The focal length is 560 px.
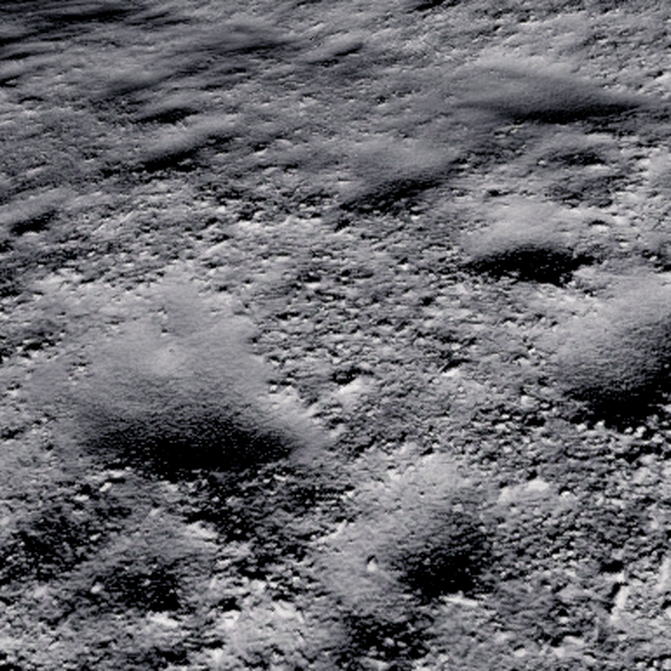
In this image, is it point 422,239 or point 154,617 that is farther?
point 422,239

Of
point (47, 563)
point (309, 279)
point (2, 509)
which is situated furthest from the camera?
point (309, 279)

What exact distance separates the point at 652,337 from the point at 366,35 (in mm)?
5128

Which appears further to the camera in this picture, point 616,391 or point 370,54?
point 370,54

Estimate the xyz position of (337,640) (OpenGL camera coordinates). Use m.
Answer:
(-0.01, -1.30, -2.53)

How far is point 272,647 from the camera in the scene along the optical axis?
2527 millimetres

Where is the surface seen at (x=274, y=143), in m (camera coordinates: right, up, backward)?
(-0.58, 1.80, -5.05)

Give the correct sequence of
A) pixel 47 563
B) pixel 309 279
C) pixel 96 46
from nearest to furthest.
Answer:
pixel 47 563 < pixel 309 279 < pixel 96 46

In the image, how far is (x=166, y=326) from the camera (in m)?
3.69

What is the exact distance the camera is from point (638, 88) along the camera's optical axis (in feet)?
16.6

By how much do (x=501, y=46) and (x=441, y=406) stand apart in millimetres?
4534

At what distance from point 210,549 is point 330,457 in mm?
763

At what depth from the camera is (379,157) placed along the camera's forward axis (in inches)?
185

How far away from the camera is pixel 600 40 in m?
5.62

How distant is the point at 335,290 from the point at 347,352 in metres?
0.53

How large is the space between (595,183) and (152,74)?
5388 mm

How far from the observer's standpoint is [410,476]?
2963 mm

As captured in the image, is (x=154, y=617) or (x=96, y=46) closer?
(x=154, y=617)

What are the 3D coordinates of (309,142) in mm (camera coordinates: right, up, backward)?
(-255, 1791, -5011)

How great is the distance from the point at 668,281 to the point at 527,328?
92 cm

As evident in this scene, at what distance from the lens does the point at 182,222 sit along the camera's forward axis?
4.36 m

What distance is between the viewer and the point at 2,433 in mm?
3258

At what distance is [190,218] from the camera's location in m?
4.38
